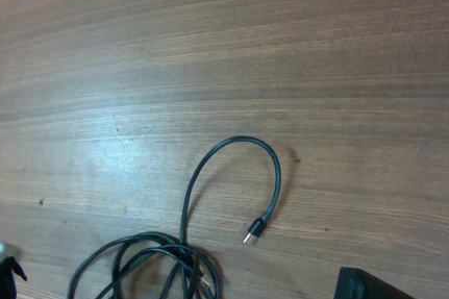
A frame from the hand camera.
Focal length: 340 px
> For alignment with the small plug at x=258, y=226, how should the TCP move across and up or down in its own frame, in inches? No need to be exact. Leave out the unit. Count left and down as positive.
(-3, 6)
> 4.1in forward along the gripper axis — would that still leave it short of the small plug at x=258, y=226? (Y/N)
Y.
